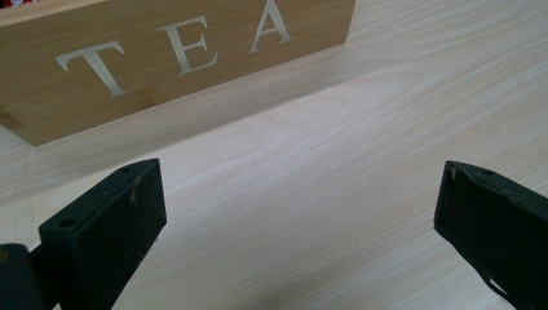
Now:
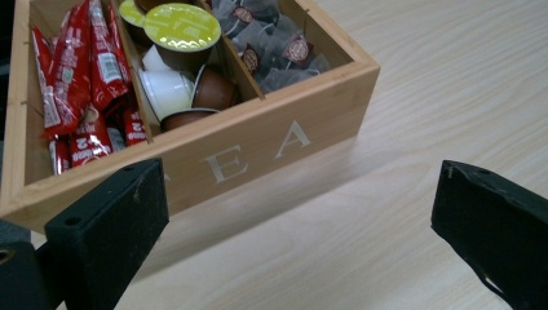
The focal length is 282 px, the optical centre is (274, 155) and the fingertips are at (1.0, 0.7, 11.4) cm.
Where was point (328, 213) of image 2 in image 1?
[307, 115]
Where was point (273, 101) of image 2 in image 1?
out of view
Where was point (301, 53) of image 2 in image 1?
out of view
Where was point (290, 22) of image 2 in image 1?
out of view
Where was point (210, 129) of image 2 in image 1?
out of view
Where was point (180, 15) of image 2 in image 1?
out of view
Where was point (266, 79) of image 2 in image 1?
out of view
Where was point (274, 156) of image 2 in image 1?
[249, 50]
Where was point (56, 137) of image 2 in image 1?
out of view
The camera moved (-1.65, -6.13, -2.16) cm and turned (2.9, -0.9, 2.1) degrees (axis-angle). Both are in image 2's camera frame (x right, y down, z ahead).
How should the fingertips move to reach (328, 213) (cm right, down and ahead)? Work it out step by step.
Match in image 1: (307, 115)
Lens distortion: small
Corrected for the turn = (307, 115) rotated by (-2.9, 0.9, -2.1) degrees = (310, 128)
Disparity in y = 128 - 213 = -85 px
Pixels from centre = 128 - 155 = -27 px
Depth = (focal length × move down - pixels from centre × move ahead) / disparity = (282 × (-6.13) - (-27) × (-2.16)) / (-85) = (-1728.66 - 58.32) / (-85) = -1786.98 / (-85) = 21.0 cm
Right of the camera = (x - centre x) × depth / focal length = (328 - 274) × 21.0 / 282 = 4.0 cm
Down from the camera = (y - centre y) × depth / focal length = (213 - 155) × 21.0 / 282 = 4.3 cm
Offset = (right, down, depth) - fingertips = (4.0, 4.3, 21.0) - (1.0, 0.7, 11.4) = (3.0, 3.6, 9.6) cm
Would closing now pinch that exact spot? no
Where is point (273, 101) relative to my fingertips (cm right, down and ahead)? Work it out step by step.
Match in image 1: out of view, so can't triangulate
Depth ≈ 17.0 cm
Right of the camera = (x - centre x) × depth / focal length = (273 - 274) × 17.0 / 282 = -0.1 cm
Down from the camera = (y - centre y) × depth / focal length = (101 - 155) × 17.0 / 282 = -3.3 cm
Offset = (right, down, depth) - fingertips = (-0.1, -3.3, 17.0) - (1.0, 0.7, 11.4) = (-1.1, -4.0, 5.6) cm
Would closing now pinch that exact spot? no
